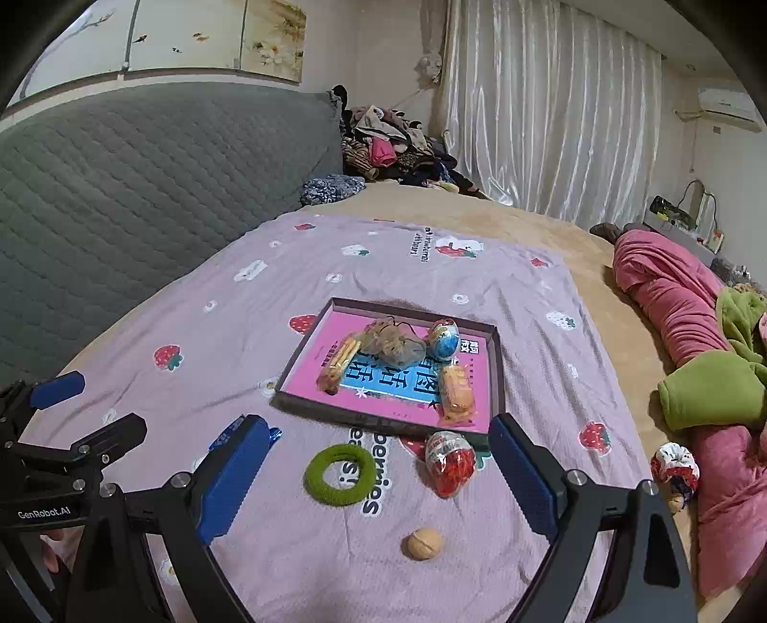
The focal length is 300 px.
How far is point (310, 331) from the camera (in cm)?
47.3
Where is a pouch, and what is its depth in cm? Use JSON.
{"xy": [398, 348], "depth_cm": 43.2}
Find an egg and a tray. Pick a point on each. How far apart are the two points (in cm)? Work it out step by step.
Egg: pixel (442, 339), depth ≈ 44.1 cm
Tray: pixel (499, 379), depth ≈ 41.8 cm
Difference across the image ≈ 10.5 cm
Depth difference = 44.1 − 41.8 = 2.3 cm
Total distance = √(difference across the image² + depth difference²) = √(10.5² + 2.3²) = 10.7 cm
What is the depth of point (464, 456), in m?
0.29
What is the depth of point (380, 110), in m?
1.65
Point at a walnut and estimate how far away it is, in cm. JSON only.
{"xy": [424, 543], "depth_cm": 22.4}
